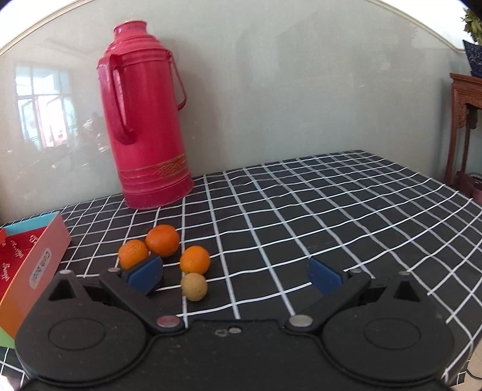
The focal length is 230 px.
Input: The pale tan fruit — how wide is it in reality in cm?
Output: 2.5 cm
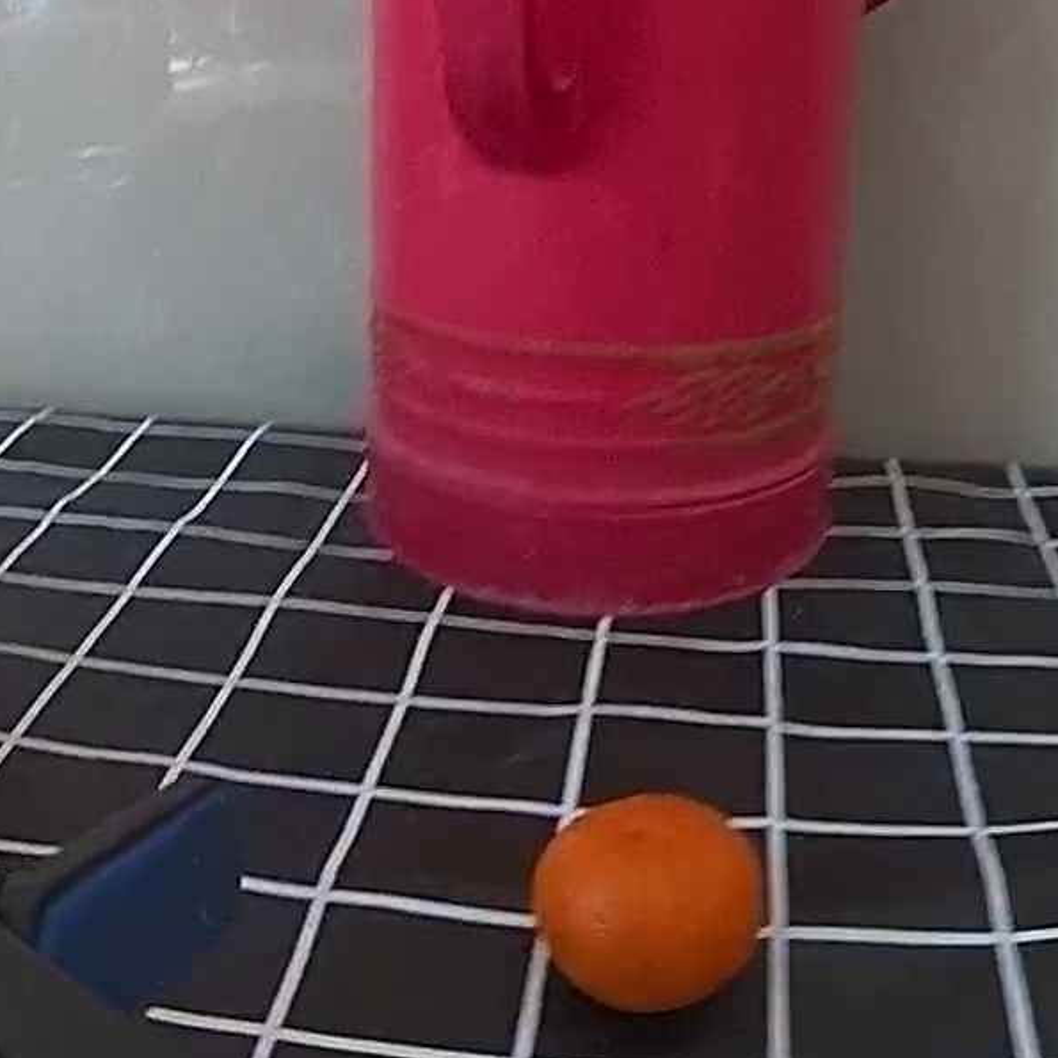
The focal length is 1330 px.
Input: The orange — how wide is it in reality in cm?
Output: 4.0 cm
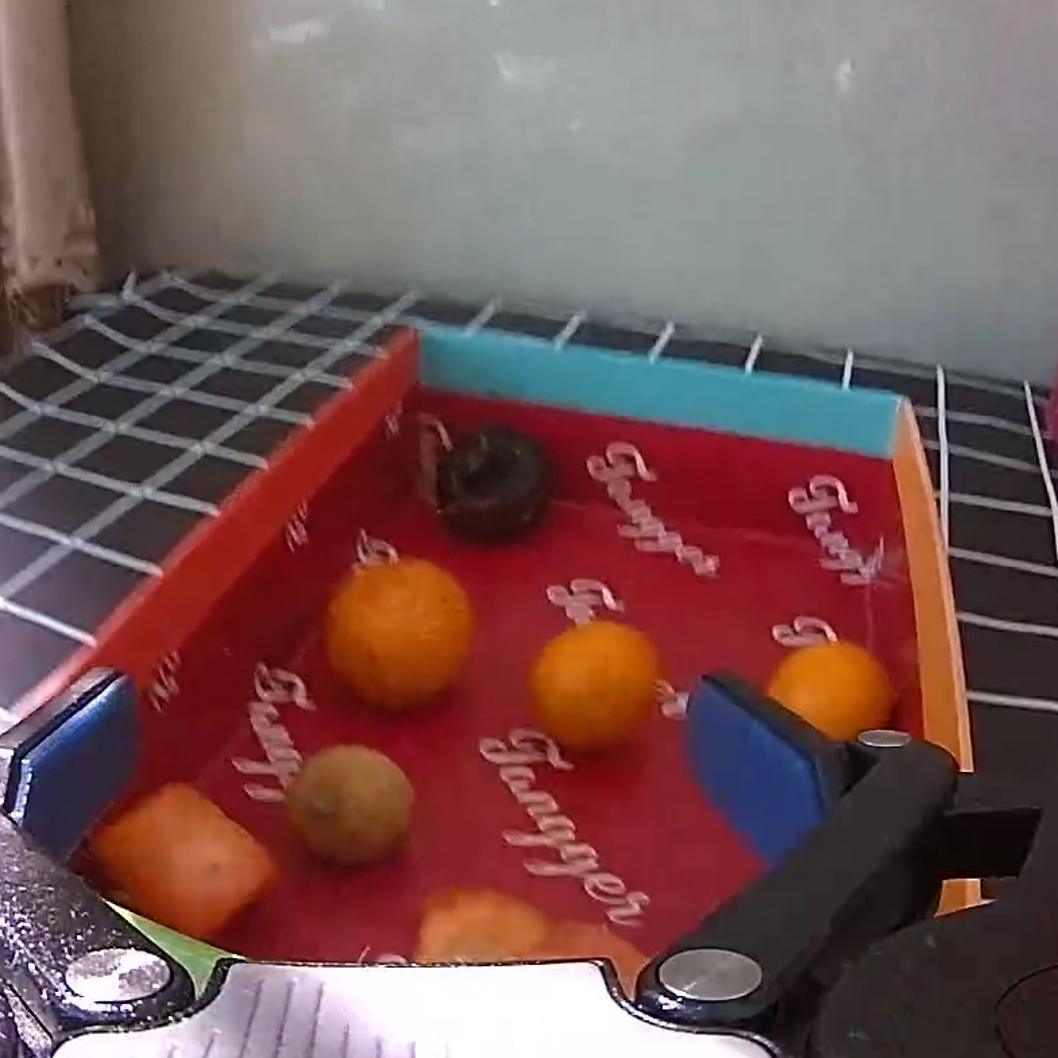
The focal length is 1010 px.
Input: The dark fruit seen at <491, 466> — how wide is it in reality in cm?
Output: 3.8 cm
